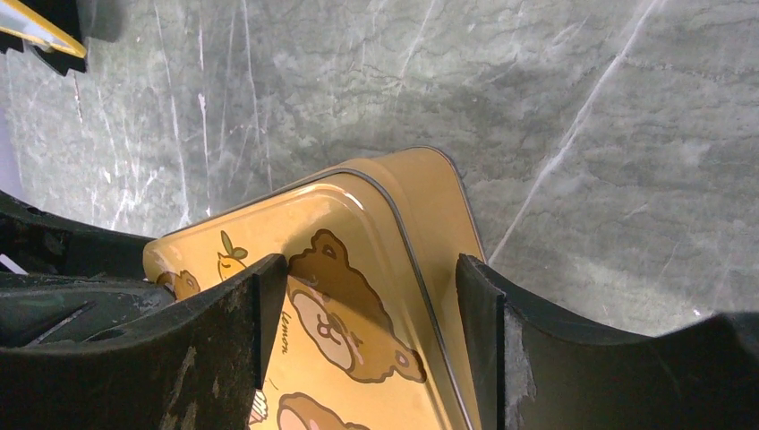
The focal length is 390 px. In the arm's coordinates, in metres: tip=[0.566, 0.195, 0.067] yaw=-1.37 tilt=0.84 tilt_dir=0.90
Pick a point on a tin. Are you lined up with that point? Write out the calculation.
Tin: at (370, 228)
Spot straight below the gripper: (371, 261)
Error right in the image: about 0.014 m
Error up in the image: about 0.021 m
Image right, in the arm's axes = (cos(yaw), sin(yaw)) = (cos(-1.37), sin(-1.37)) = (0.199, -0.980)
Image up, in the arm's axes = (-sin(yaw), cos(yaw)) = (0.980, 0.199)
Move = error right * image right + error up * image up = 0.014 * (0.199, -0.980) + 0.021 * (0.980, 0.199) = (0.023, -0.010) m
Target = tip + move = (0.566, 0.195) + (0.023, -0.010) = (0.589, 0.185) m
Distance to move = sqrt(0.023^2 + (-0.010)^2) = 0.025 m
Lined up (within 0.02 m)? 0.025 >= 0.02, so no
